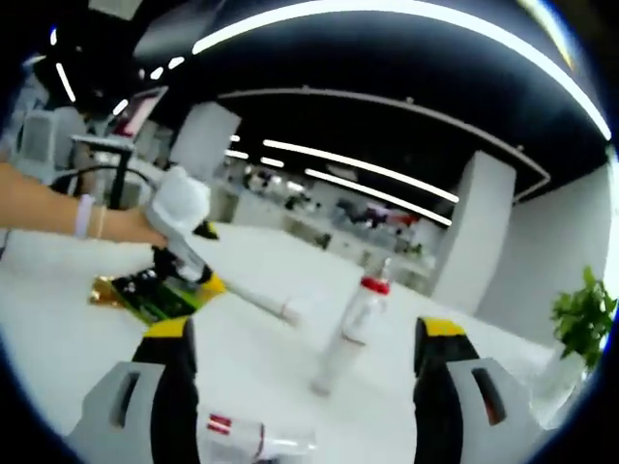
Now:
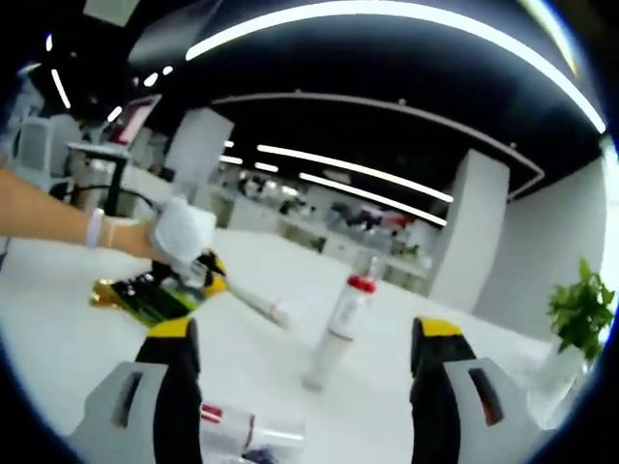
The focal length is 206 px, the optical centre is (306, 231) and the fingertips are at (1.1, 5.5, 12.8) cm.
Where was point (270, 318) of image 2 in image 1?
[281, 318]
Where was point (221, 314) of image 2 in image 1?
[226, 315]
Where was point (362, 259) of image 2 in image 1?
[375, 260]
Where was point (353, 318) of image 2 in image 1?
[367, 323]
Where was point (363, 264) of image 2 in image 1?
[375, 265]
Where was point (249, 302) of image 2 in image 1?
[256, 302]
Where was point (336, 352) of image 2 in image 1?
[347, 356]
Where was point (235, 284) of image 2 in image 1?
[237, 284]
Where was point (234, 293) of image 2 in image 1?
[237, 294]
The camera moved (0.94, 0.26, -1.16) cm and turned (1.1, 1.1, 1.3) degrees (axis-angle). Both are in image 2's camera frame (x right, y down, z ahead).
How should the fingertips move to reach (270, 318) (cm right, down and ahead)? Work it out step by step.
Match in image 1: (281, 318)
Lens distortion: small
Corrected for the turn = (281, 318) rotated by (-1.1, -1.1, -1.3) degrees = (279, 324)
Parallax in x = 279 - 270 = 9 px, too small to triangulate
Depth ≈ 31.3 cm
Right of the camera ≈ -5.9 cm
Down from the camera ≈ 14.2 cm
Offset = (right, down, depth) - fingertips = (-5.9, 14.2, 31.3) - (1.1, 5.5, 12.8) = (-7.0, 8.7, 18.5) cm
Between the fingers? no
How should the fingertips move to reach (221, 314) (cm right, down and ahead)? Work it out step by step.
Match in image 1: (226, 315)
Lens distortion: too large to triangulate
Depth ≈ 26.9 cm
Right of the camera ≈ -12.5 cm
Down from the camera ≈ 12.3 cm
Offset = (right, down, depth) - fingertips = (-12.5, 12.3, 26.9) - (1.1, 5.5, 12.8) = (-13.6, 6.8, 14.1) cm
Between the fingers? no
